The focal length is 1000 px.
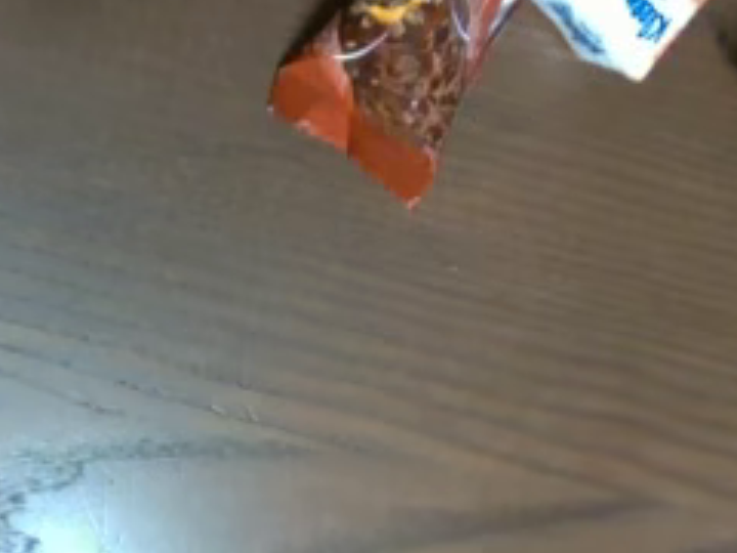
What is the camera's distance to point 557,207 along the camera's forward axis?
31.2 centimetres

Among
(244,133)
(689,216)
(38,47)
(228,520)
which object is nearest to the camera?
(38,47)

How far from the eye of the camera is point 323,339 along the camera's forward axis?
0.977 feet

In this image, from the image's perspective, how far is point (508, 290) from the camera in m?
0.313

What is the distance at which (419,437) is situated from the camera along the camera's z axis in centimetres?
31.5

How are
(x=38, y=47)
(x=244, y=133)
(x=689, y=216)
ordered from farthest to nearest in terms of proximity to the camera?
(x=689, y=216) → (x=244, y=133) → (x=38, y=47)

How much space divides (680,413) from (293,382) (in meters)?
0.130

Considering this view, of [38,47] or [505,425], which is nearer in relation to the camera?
[38,47]

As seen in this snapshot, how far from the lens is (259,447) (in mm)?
299

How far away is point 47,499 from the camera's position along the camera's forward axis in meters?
0.282

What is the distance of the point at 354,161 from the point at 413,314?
0.197 feet

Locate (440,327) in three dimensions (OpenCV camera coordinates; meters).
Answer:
(0.020, 0.015, 0.309)

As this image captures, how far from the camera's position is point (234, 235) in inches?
11.11

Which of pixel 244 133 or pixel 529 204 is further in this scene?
pixel 529 204

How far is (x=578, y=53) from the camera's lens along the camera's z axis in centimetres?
30.2

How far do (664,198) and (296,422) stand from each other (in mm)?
131

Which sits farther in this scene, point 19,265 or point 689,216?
point 689,216

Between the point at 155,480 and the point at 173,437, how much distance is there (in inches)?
0.57

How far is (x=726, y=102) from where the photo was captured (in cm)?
32.2

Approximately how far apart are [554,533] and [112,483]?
0.479 feet

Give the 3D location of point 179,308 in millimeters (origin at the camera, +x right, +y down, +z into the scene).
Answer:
(-55, 9, 282)

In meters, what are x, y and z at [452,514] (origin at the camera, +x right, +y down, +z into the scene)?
(0.025, 0.076, 0.325)

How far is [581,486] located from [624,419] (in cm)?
2.6
